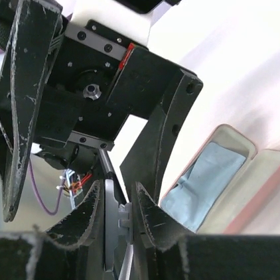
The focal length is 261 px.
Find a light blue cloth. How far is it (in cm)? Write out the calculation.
Pixel: (202, 184)
Endpoints: (186, 172), (219, 194)
Apparent span = sqrt((219 - 186)**2 + (194 - 172)**2) = 40 px
Physical span ~ 5.8 cm
Depth = focal length * physical span / apparent span = 261 * 5.8 / 40 = 37.8 cm
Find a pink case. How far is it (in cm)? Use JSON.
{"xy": [256, 188], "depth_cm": 32.5}
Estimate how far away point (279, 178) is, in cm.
31.3
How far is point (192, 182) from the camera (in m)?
0.39
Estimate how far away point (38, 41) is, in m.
0.15
